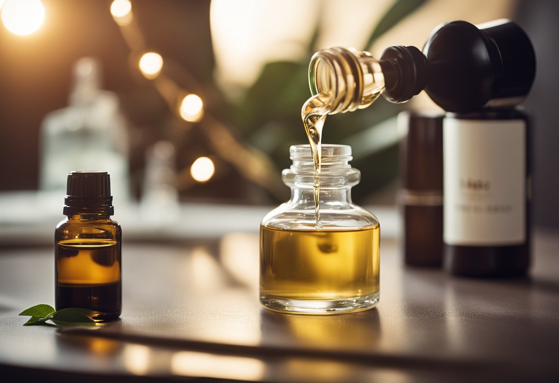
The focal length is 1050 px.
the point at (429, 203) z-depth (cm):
65
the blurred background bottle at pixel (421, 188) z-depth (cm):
65
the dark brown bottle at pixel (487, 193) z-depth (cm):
60
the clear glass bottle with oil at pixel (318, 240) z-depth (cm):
51
